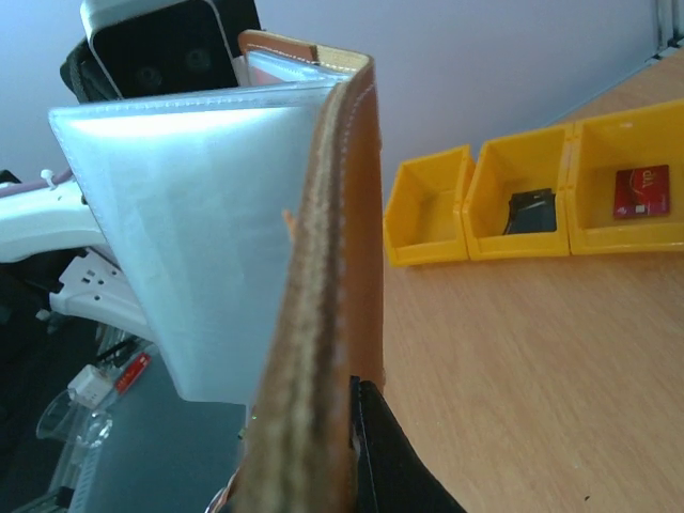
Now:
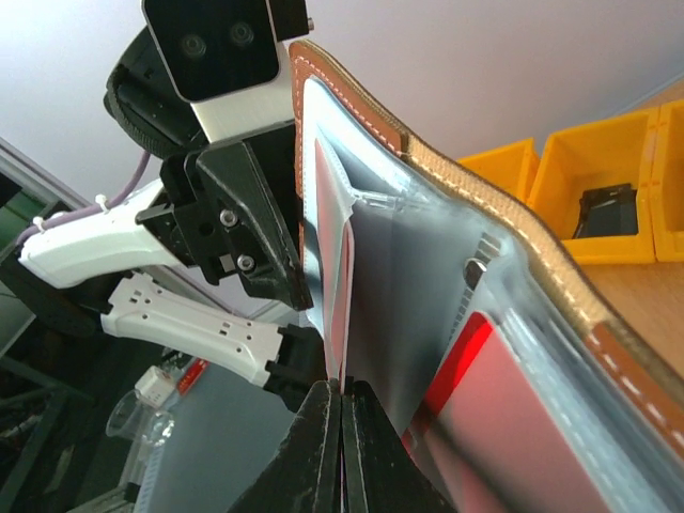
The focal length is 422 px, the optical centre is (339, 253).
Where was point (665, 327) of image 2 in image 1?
[577, 311]
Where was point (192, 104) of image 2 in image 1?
moved
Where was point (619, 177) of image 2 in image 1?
[542, 183]
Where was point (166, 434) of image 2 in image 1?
[103, 434]
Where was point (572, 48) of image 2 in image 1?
[503, 66]
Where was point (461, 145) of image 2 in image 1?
[405, 149]
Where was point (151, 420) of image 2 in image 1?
[86, 421]
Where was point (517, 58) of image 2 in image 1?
[457, 71]
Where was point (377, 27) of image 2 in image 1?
[330, 32]
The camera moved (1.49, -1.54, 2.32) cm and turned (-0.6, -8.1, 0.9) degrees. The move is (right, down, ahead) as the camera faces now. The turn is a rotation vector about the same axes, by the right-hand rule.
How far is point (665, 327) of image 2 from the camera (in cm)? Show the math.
In image 1: (577, 311)
Lens distortion: small
Corrected for the turn = (577, 311) rotated by (0.6, 8.1, -0.9) degrees = (664, 307)
Disparity in y = 307 − 327 = -20 px
Pixels from centre = 307 − 253 = 54 px
Depth = (focal length × move down − pixels from centre × move ahead) ÷ disparity = (422 × (-1.54) − 54 × 2.32) ÷ (-20) = (-649.88 − 125.28) ÷ (-20) = -775.16 ÷ (-20) = 38.8 cm
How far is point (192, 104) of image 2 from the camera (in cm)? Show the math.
In image 1: it moved, so can't triangulate
Depth by eye ≈ 16.8 cm
